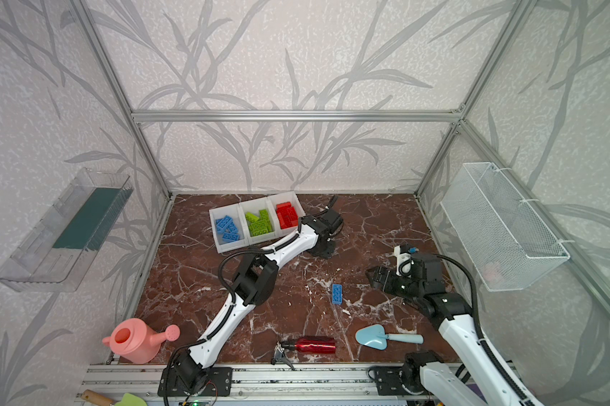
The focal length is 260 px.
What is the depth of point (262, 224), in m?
1.07
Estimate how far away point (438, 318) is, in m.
0.55
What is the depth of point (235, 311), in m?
0.65
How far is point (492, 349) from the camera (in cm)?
48.1
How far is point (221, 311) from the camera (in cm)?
66.0
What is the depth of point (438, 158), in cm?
109.0
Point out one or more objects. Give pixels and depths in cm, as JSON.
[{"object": "white wire mesh basket", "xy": [499, 245], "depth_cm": 80.2}]
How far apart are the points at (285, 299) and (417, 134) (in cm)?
82.0
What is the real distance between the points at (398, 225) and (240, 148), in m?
0.73
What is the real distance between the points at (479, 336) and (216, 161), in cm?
102.5
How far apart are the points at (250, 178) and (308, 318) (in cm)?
65.8
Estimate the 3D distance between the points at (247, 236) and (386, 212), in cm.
62.1
